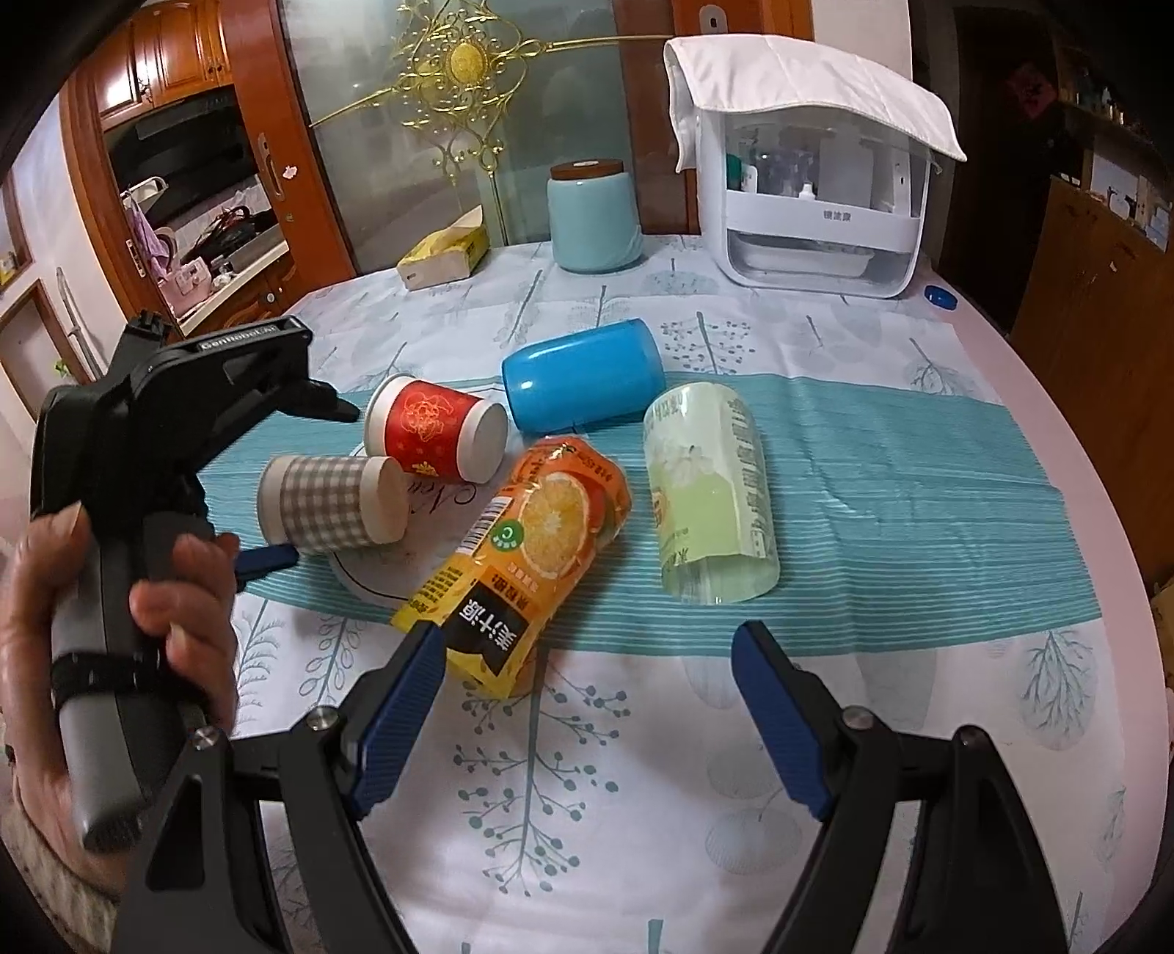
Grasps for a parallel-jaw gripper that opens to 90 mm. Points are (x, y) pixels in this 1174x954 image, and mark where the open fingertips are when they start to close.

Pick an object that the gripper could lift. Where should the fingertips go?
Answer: [[628, 498], [783, 489]]

